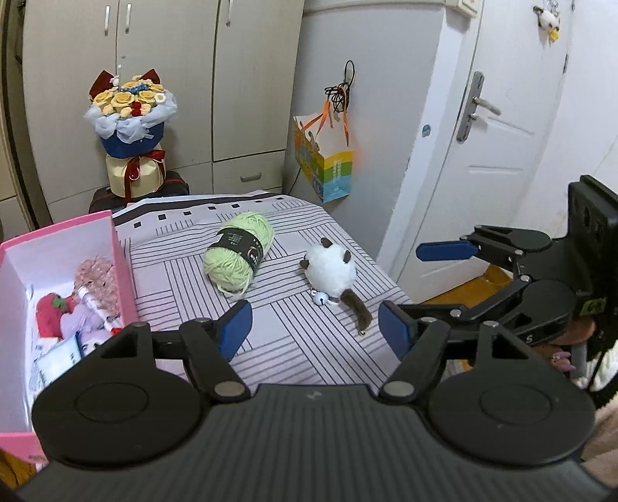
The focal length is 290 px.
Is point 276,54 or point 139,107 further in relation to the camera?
point 276,54

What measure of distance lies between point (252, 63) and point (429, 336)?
3.671 feet

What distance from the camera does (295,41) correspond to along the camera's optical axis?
959mm

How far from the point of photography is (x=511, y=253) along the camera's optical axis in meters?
0.194

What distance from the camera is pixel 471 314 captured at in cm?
15.4

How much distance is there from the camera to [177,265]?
0.422 metres

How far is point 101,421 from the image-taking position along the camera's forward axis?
0.130ft

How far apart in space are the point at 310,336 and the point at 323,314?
0.042 metres

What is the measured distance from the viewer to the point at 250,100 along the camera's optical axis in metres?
1.024

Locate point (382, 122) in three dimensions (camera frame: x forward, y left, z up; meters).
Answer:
(0.765, -0.202, 0.328)

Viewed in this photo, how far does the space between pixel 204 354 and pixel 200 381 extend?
13 mm

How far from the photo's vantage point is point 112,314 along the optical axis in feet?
0.995

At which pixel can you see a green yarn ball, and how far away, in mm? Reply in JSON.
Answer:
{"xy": [234, 256], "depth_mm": 367}

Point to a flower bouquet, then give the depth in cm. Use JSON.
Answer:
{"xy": [129, 112], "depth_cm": 57.2}

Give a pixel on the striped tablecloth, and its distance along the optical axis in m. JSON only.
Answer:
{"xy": [174, 278], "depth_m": 0.401}

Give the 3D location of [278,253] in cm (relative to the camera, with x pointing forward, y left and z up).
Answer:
(48.5, 5.8, -2.6)

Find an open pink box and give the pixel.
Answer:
[120,263]

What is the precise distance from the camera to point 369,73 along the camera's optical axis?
75.5 cm

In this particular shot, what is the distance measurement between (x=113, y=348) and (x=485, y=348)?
11.5 cm

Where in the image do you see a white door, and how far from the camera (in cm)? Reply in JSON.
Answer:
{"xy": [483, 135], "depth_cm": 78.3}

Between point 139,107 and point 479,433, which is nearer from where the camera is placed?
point 479,433

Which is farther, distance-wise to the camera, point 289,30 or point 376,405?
point 289,30

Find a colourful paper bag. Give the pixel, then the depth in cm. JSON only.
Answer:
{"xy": [328, 162], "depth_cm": 82.8}
